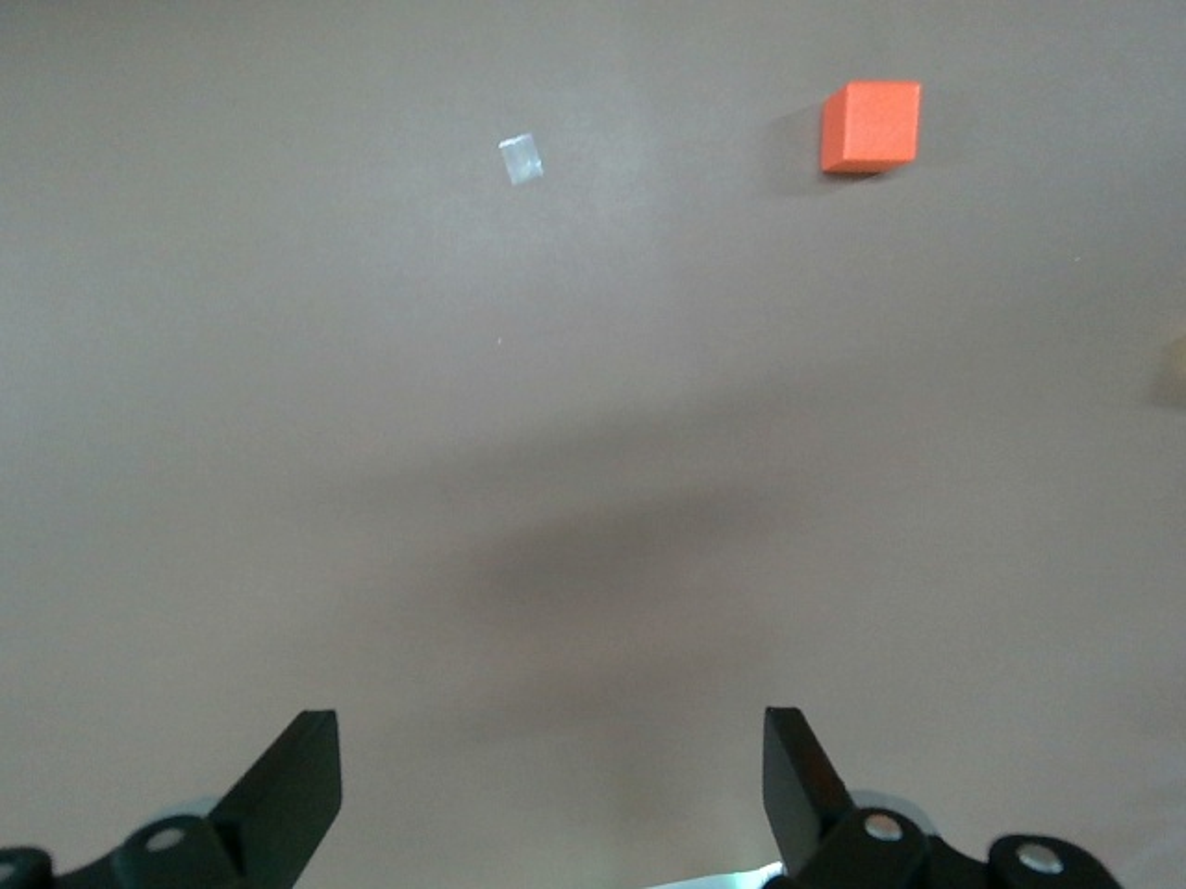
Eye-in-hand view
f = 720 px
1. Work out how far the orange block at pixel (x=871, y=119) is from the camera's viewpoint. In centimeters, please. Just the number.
47.7
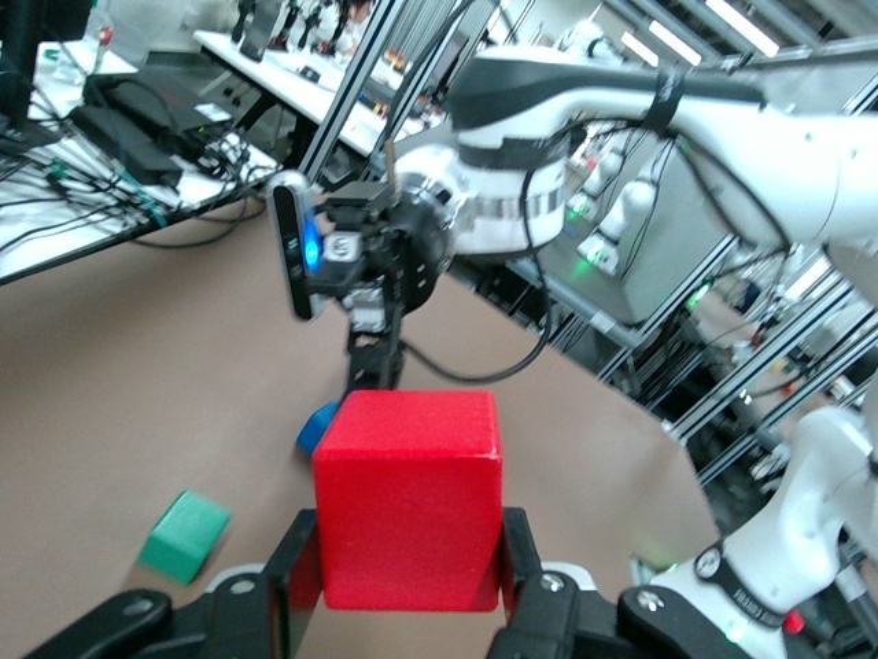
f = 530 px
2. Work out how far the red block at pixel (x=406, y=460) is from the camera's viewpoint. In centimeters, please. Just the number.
13.4
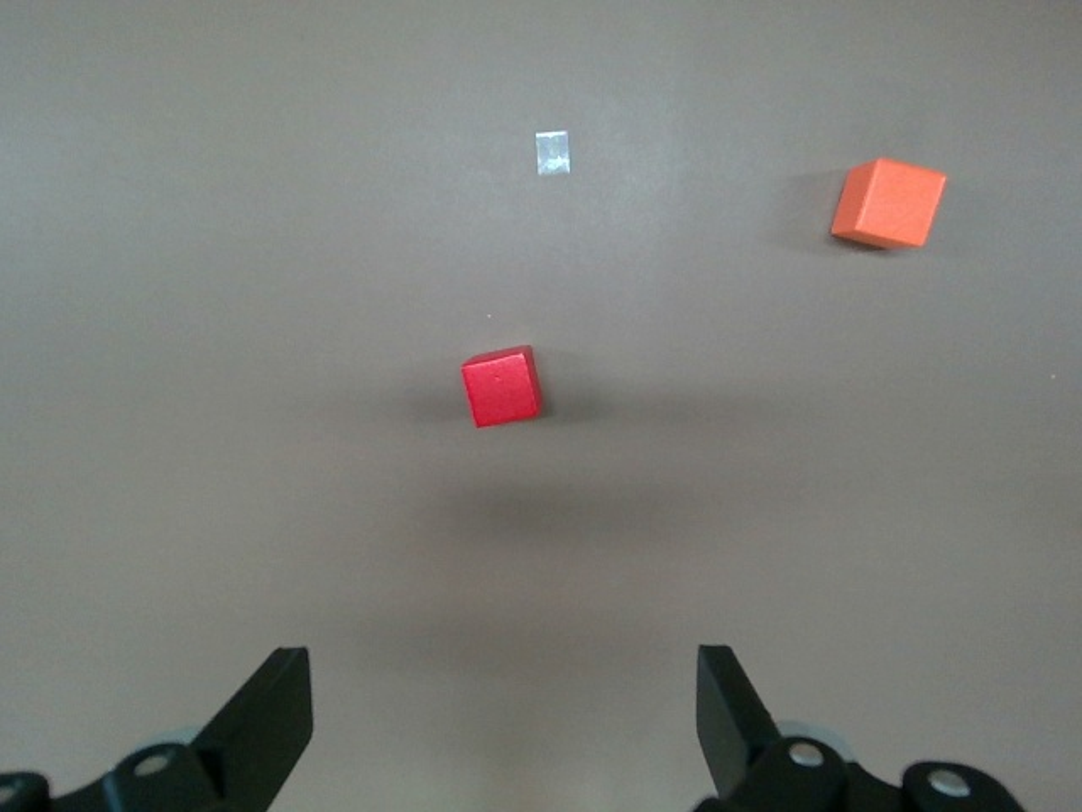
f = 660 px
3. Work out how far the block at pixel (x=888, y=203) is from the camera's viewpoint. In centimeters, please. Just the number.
44.7
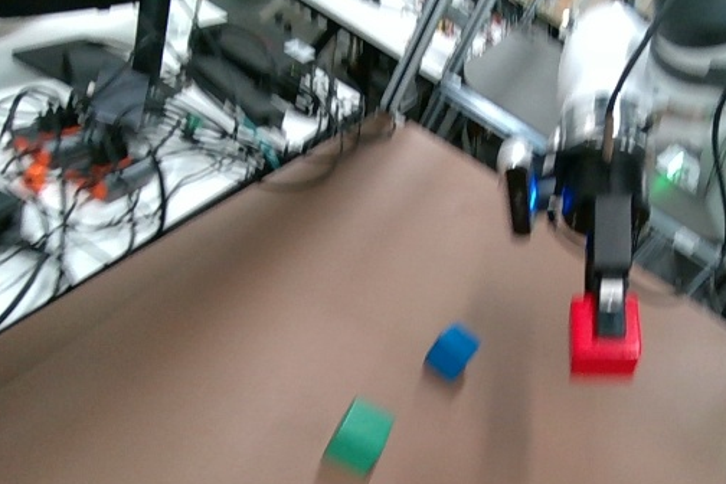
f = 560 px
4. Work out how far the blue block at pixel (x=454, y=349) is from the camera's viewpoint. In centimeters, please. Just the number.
74.9
